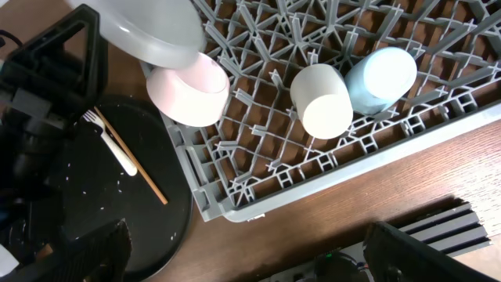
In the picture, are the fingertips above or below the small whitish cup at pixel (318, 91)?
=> below
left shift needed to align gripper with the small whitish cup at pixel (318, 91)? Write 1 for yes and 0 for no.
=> 0
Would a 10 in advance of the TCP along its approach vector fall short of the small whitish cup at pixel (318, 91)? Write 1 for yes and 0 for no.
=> 0
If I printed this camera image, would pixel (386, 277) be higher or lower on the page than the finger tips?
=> lower
